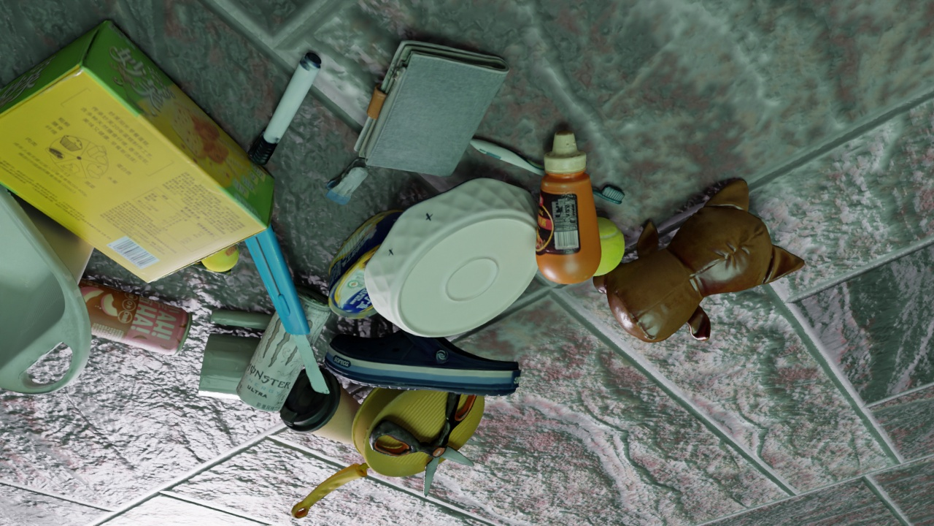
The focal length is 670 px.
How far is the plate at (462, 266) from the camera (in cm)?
71.0
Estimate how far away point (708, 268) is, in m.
0.680
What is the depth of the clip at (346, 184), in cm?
67.0
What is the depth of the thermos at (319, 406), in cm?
95.3
